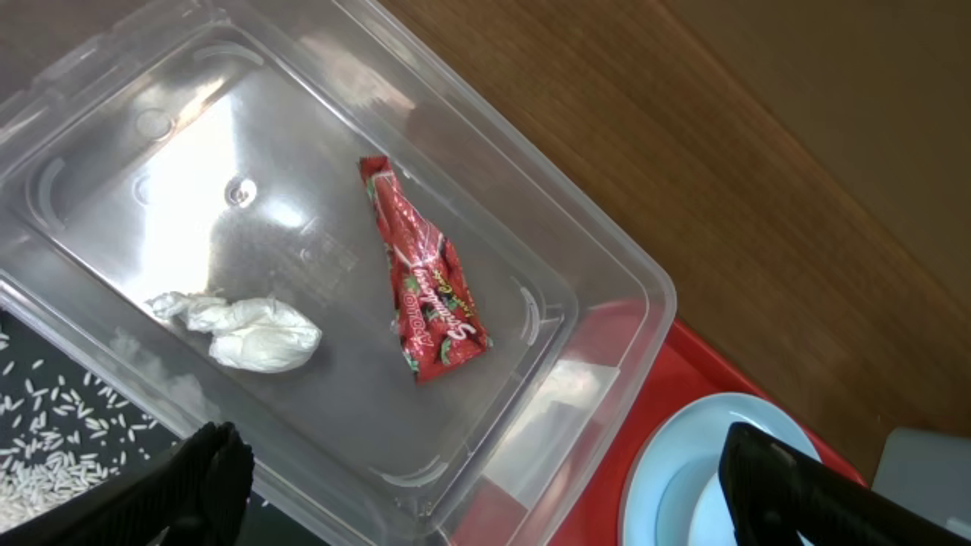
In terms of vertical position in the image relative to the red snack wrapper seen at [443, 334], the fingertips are further down.
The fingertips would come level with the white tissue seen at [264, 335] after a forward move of 13.7 cm.
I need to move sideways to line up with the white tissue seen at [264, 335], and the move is 11.1 cm left.
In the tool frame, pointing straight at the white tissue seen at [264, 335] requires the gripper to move down.
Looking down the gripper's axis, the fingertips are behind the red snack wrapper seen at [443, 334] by 18.0 cm.
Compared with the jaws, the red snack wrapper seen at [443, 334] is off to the left.
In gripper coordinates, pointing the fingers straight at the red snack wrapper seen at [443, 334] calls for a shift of 2.6 cm left and 9.0 cm down.
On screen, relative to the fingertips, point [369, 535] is lower.
